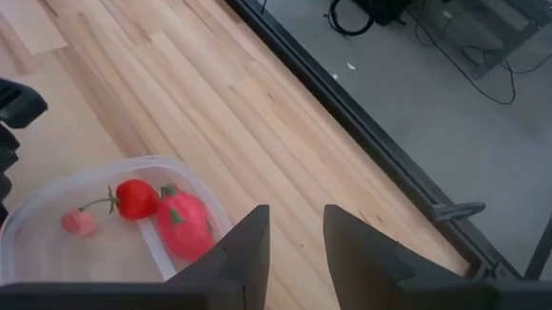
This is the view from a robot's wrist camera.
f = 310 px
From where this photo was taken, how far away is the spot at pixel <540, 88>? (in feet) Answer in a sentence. The estimated depth of the spot at pixel <540, 88> from the camera is 8.6 feet.
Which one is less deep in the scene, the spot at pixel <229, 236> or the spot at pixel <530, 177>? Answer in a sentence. When the spot at pixel <229, 236> and the spot at pixel <530, 177> are compared by distance to the camera, the closer is the spot at pixel <229, 236>.
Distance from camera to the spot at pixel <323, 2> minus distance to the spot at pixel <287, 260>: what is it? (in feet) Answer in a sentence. The spot at pixel <323, 2> sits deeper in the scene than the spot at pixel <287, 260>, by 6.2 feet.
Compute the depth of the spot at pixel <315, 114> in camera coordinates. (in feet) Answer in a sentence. Seen from the camera, the spot at pixel <315, 114> lies at a depth of 1.5 feet.
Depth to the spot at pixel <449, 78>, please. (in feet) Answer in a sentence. From the look of it, the spot at pixel <449, 78> is 7.4 feet from the camera.
